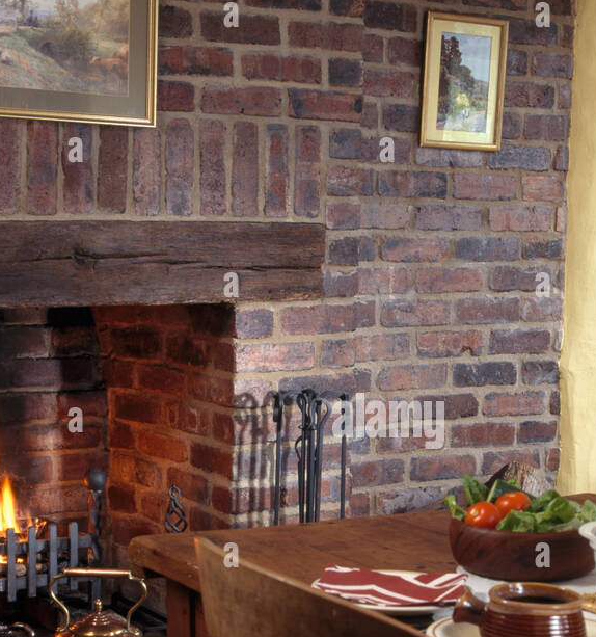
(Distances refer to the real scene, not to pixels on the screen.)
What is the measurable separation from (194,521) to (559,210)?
1.56m

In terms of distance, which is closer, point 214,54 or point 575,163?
point 214,54

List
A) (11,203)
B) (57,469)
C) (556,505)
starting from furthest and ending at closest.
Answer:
(57,469)
(11,203)
(556,505)

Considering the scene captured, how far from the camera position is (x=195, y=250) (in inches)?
140

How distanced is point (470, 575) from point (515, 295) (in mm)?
2556

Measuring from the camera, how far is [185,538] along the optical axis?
2.10m

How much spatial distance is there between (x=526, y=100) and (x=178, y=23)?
1.32 meters

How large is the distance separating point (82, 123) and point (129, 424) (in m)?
1.02

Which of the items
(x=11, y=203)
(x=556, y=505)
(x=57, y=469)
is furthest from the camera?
(x=57, y=469)

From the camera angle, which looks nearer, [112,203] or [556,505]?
[556,505]

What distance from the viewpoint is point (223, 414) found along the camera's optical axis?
3665 millimetres

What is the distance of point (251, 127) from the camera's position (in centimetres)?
364

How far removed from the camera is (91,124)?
3.42 meters

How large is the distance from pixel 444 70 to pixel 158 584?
171 cm

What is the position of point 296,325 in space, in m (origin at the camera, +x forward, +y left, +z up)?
(3.73, 0.00, -0.02)

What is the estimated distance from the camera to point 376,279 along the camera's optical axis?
13.5 ft

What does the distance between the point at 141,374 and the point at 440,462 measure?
3.09 feet

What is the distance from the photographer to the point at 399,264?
13.7ft

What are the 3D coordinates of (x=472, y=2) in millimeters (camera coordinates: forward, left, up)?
(4263, -520, 928)

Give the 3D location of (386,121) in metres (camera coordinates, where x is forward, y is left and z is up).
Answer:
(4.13, -0.26, 0.56)

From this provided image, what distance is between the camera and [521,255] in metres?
4.40

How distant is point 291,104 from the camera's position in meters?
3.70
